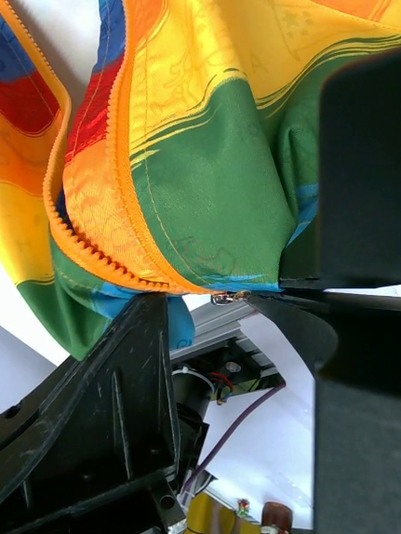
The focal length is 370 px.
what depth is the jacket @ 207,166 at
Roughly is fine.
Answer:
11 cm.
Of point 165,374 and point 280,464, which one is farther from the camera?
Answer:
Point 280,464.
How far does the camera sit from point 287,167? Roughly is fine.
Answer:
11 cm.
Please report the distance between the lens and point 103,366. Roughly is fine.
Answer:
15 cm.
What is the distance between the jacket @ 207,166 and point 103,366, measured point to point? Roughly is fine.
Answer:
9 cm.
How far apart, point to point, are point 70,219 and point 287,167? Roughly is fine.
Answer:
8 cm.
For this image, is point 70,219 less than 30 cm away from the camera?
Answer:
Yes.
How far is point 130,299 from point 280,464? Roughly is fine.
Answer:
61 cm.
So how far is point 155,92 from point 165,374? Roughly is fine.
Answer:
11 cm.
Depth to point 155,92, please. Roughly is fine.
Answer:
14 cm.
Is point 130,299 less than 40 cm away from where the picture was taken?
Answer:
Yes.
